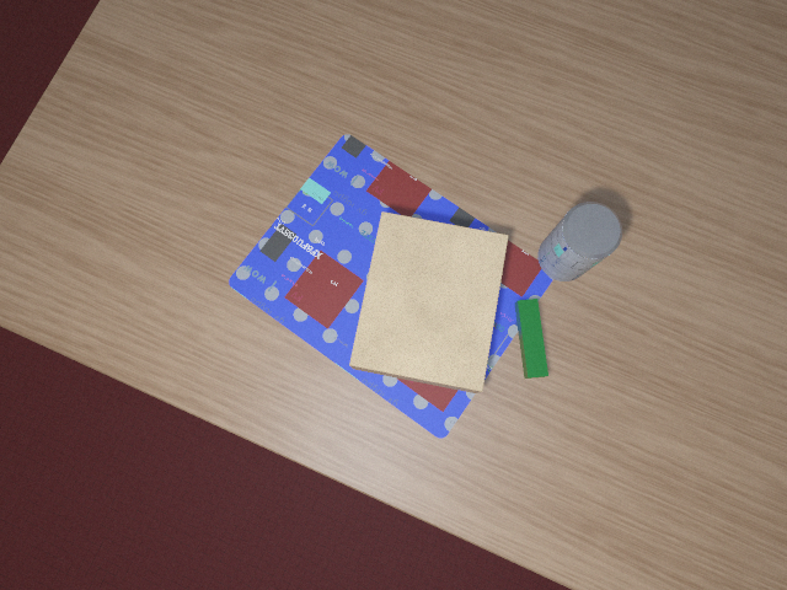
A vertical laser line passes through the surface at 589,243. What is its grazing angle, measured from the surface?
~90 deg.
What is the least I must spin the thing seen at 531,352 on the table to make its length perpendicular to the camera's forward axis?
~85 deg.
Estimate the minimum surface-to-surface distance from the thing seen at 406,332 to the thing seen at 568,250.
~2 inches.
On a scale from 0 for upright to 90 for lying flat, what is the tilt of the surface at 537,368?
~90 deg.
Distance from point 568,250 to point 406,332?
~8 inches.
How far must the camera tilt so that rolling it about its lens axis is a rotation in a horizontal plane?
~11 deg.
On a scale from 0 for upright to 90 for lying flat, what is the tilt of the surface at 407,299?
~90 deg.
